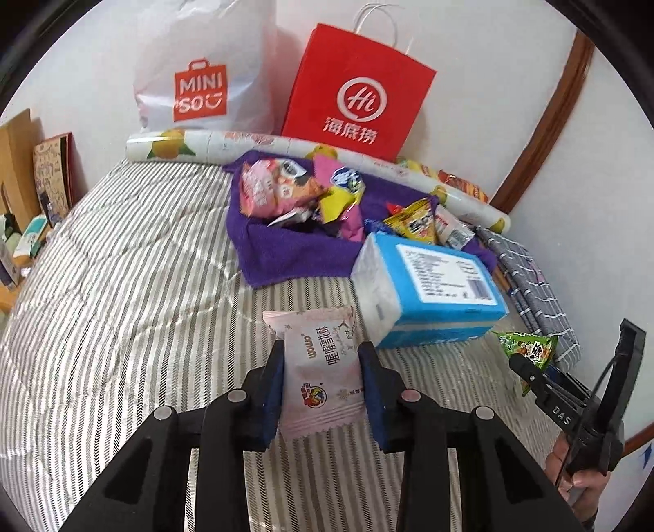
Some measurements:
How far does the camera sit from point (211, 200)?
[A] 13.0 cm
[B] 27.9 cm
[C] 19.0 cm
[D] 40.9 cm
B
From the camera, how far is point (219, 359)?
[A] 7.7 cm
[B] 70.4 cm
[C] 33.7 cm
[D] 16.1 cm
D
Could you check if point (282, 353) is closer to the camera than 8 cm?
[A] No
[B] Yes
A
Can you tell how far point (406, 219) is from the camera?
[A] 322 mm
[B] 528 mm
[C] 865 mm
A
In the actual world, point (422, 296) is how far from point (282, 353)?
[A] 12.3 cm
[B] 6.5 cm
A
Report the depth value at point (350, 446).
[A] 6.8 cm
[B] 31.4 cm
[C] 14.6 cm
C
